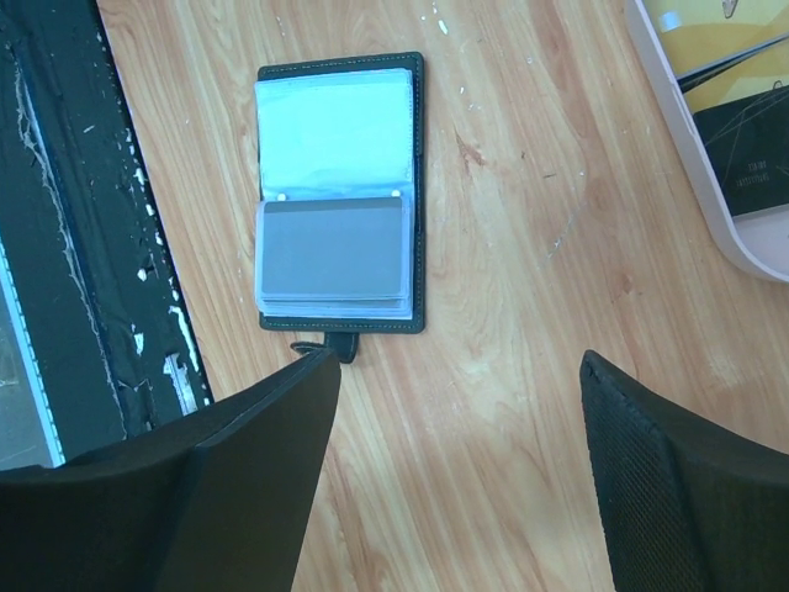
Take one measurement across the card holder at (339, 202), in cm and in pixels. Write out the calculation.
Physical span ≈ 9.9 cm
Edges: (259, 207), (424, 207)
Span in pixels = 424 - 259 = 165 px
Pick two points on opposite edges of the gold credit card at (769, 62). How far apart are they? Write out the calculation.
Physical span ≈ 2.0 cm
Edges: (765, 48), (777, 87)
Span in pixels = √((777 - 765)² + (87 - 48)²) = 41 px
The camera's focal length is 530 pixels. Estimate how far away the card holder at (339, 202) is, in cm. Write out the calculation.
Distance = focal length × physical span / span in pixels = 530 × 9.9 / 165 = 31.8 cm
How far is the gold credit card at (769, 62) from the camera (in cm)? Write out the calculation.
Distance = focal length × physical span / span in pixels = 530 × 2.0 / 41 = 25.9 cm
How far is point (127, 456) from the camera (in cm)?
7.4
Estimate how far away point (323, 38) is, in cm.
31.4
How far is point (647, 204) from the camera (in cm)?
27.9
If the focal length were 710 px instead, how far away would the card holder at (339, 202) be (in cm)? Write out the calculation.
Distance = focal length × physical span / span in pixels = 710 × 9.9 / 165 = 42.6 cm
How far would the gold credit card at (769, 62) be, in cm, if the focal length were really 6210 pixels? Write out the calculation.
Distance = focal length × physical span / span in pixels = 6210 × 2.0 / 41 = 302.9 cm
